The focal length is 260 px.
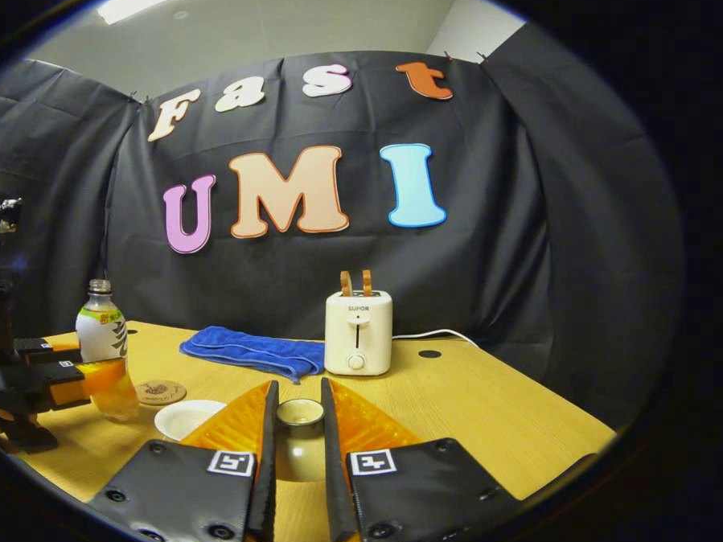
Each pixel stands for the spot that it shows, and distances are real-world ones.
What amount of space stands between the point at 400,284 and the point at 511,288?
348 millimetres

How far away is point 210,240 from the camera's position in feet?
2.682

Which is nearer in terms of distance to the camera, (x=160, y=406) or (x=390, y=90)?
(x=160, y=406)

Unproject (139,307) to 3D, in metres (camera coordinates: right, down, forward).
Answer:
(-0.950, 0.189, 0.798)

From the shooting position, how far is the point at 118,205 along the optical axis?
807mm

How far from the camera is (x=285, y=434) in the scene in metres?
0.095

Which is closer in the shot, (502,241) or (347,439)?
(347,439)

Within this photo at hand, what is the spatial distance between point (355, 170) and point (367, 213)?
180 millimetres

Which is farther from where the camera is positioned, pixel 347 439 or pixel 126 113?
pixel 126 113

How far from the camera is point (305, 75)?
2.887 feet

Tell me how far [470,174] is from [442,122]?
271 millimetres

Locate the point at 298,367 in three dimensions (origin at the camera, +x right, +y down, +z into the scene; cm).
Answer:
(-11.5, 21.4, 45.9)

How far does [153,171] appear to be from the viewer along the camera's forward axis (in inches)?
33.97

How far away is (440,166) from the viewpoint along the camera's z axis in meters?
0.745

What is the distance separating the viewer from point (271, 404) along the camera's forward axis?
106 mm

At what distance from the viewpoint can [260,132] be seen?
832 mm

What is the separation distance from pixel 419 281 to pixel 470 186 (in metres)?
0.363

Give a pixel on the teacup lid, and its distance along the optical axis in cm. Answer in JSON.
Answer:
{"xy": [301, 413], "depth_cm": 11.0}
